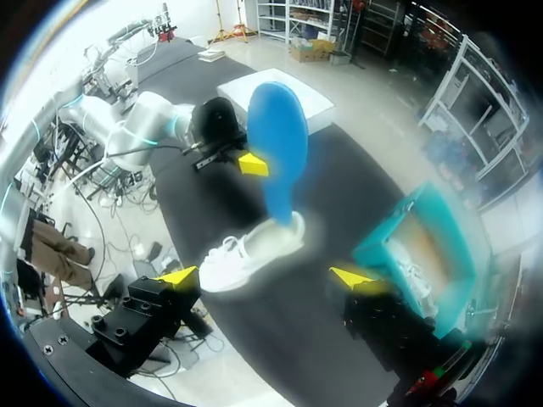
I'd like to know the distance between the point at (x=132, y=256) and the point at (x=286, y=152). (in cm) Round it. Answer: Around 162 cm.
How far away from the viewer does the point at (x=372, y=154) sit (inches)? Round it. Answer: Close to 59 in.
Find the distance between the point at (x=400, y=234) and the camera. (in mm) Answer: Its depth is about 437 mm.
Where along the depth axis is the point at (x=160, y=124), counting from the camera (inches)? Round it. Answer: Depth: 12 in.
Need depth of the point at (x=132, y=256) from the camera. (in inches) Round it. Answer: Looks like 47 in.
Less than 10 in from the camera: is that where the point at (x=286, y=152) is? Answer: Yes
